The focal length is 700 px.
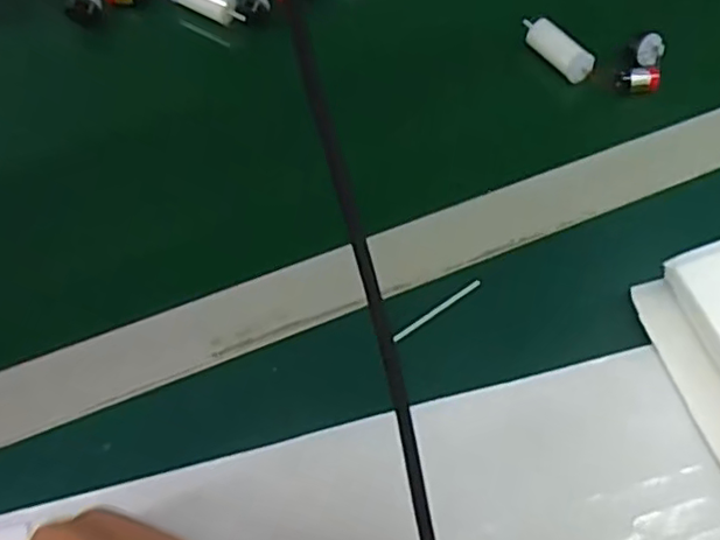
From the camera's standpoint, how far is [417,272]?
0.41 meters

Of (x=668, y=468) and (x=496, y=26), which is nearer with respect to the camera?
(x=668, y=468)

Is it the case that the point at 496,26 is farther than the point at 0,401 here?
Yes

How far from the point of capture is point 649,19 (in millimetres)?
537

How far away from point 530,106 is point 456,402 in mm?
266

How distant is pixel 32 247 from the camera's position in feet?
3.61

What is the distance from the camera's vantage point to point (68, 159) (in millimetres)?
1066

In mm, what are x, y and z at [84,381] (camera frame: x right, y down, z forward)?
(-152, 63, 395)

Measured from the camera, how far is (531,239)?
411 millimetres

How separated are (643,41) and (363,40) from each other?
0.637 feet

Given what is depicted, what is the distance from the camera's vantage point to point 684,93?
0.55 metres

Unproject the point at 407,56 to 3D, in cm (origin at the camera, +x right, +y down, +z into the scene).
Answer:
(3.6, -15.6, 51.2)

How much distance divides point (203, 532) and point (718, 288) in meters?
0.28

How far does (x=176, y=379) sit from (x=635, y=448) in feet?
0.79

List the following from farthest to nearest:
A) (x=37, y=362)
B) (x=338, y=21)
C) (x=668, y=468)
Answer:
(x=338, y=21) > (x=37, y=362) > (x=668, y=468)

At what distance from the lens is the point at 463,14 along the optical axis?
53.1 centimetres

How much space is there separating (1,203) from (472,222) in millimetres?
832

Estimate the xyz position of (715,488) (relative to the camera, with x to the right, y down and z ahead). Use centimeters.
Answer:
(17.5, 10.7, 32.8)

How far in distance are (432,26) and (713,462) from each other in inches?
14.11

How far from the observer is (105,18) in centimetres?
51.5

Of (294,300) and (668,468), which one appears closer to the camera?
(668,468)

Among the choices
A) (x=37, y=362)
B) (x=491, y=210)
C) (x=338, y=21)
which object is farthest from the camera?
(x=338, y=21)

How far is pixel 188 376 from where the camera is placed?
375 mm
